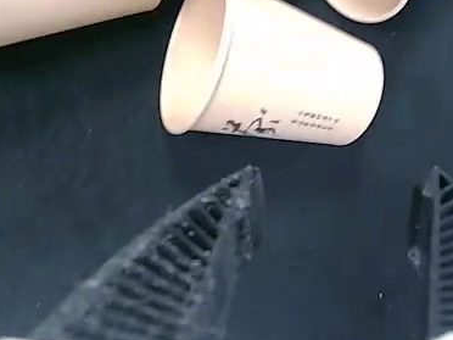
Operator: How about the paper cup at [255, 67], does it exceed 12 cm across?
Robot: No
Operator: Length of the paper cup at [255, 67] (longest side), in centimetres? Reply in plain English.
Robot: Around 9.8 cm long.
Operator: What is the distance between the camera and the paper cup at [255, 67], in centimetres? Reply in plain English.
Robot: Somewhere near 20.8 cm.
